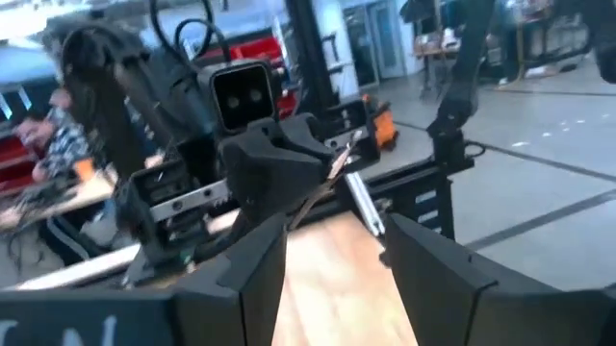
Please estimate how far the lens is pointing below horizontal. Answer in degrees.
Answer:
Approx. 18°.
